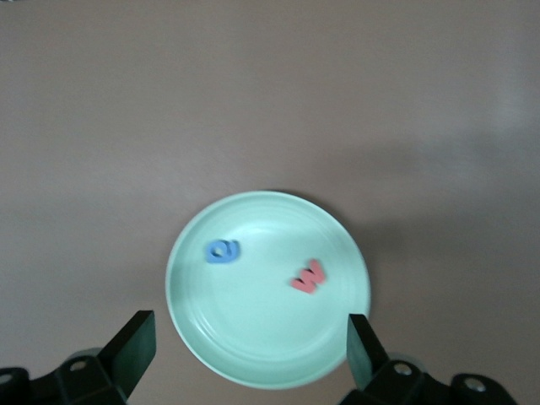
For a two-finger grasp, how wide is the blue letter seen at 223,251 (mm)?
That'd be about 24 mm.

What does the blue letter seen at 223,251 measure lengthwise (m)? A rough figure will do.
Somewhere around 0.03 m.

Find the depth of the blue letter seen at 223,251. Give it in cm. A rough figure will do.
Estimated at 34 cm.

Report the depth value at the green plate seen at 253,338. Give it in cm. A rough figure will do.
35 cm.

